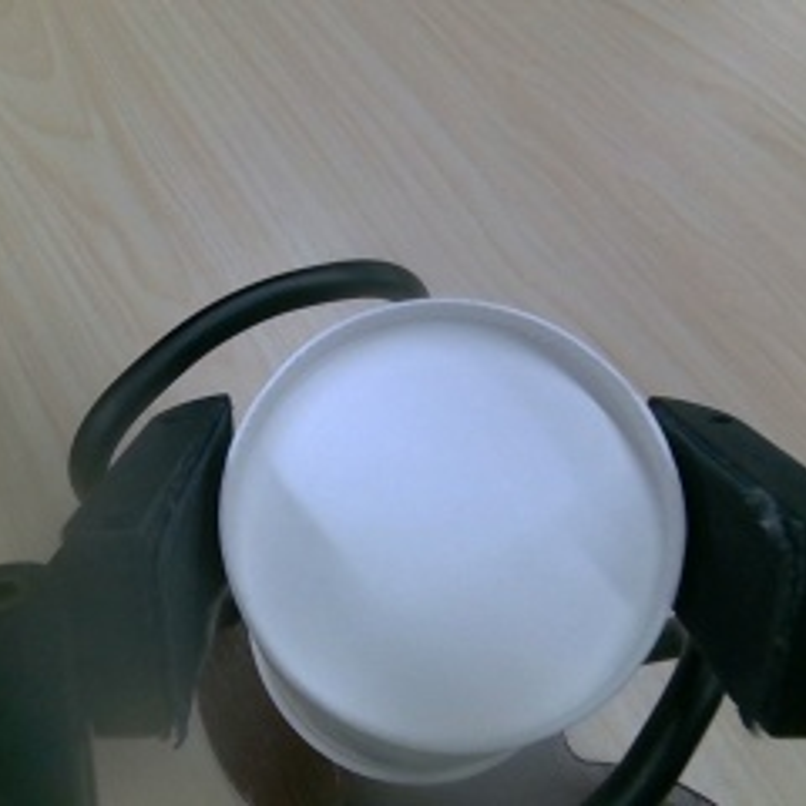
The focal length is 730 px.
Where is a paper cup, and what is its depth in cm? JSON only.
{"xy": [451, 508], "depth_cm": 8.2}
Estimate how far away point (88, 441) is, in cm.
9.3
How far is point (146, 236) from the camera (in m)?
0.279
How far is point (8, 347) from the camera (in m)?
0.260
